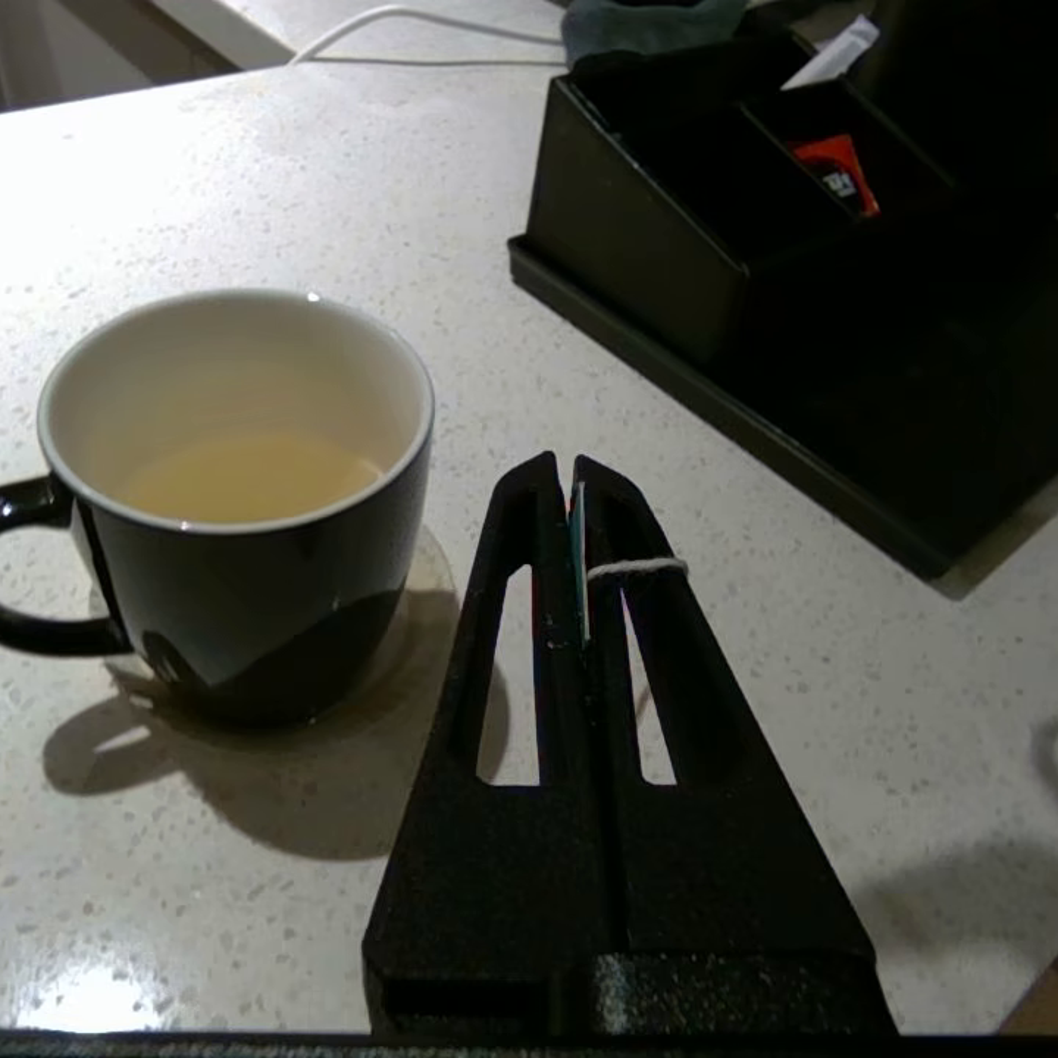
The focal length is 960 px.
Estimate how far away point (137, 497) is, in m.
0.24
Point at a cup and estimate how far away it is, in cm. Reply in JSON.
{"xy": [224, 376], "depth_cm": 26.0}
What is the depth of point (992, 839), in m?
0.27
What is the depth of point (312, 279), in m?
0.44
